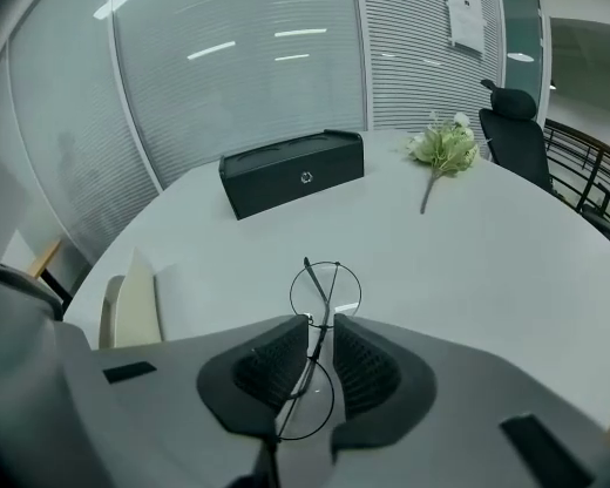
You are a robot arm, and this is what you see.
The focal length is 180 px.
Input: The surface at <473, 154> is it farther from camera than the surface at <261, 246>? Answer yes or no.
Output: Yes.
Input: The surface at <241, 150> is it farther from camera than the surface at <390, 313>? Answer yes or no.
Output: Yes.
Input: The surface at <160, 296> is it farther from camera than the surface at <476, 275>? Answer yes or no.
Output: Yes.
